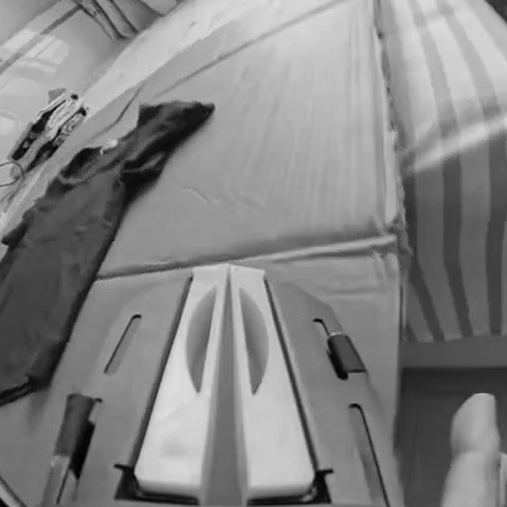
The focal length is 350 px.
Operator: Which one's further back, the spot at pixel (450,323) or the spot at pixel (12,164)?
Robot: spot at pixel (12,164)
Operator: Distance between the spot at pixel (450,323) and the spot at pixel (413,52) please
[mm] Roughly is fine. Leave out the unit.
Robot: 304
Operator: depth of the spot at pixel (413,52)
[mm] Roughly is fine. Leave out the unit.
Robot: 315
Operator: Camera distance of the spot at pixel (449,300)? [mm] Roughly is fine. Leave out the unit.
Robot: 346
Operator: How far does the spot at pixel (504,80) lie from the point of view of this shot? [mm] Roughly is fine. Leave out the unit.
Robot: 230
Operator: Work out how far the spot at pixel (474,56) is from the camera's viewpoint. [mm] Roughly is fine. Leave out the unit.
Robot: 264
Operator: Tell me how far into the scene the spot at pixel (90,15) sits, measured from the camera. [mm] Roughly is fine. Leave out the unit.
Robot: 1972
